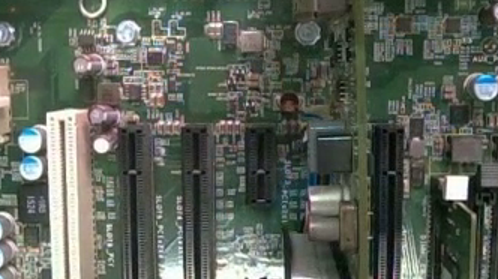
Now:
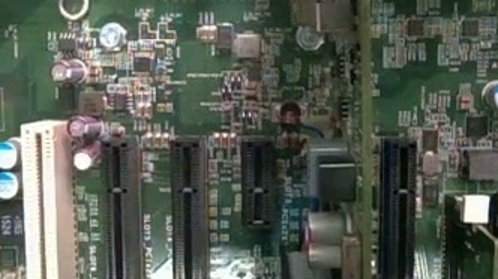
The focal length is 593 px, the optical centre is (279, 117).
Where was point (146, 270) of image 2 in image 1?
[158, 246]
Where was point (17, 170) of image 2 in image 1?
[41, 154]
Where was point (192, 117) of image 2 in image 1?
[200, 106]
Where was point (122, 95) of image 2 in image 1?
[136, 86]
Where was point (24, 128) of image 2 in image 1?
[49, 115]
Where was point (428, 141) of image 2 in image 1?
[415, 128]
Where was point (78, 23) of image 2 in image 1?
[97, 20]
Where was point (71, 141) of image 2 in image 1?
[90, 128]
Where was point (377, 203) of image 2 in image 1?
[370, 177]
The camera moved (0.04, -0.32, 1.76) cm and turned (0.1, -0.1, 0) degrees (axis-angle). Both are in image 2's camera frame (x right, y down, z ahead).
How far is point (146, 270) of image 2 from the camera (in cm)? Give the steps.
Match in image 1: (158, 246)
Lens distortion: small
With the camera's turn undone = (158, 246) rotated by (-0.1, 0.1, 0) degrees = (159, 247)
Shift in y = 247 - 270 = -23 px
Pixels from centre = 247 - 117 = 130 px
Depth = (focal length × move down - pixels from centre × move ahead) / shift = (593 × (-0.32) - 130 × 1.76) / (-23) = (-189.76 - 228.8) / (-23) = -418.56 / (-23) = 18.2 cm
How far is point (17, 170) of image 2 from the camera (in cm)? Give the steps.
Match in image 1: (41, 154)
Lens distortion: small
With the camera's turn undone = (41, 154) rotated by (-0.1, 0.1, 0) degrees = (42, 155)
Shift in x = 42 - 17 = 25 px
Pixels from centre = 42 - 279 = -237 px
Depth = (focal length × move right - pixels from centre × move ahead) / shift = (593 × 0.04 - (-237) × 1.76) / 25 = (23.72 - (-417.12)) / 25 = 440.84 / 25 = 17.6 cm
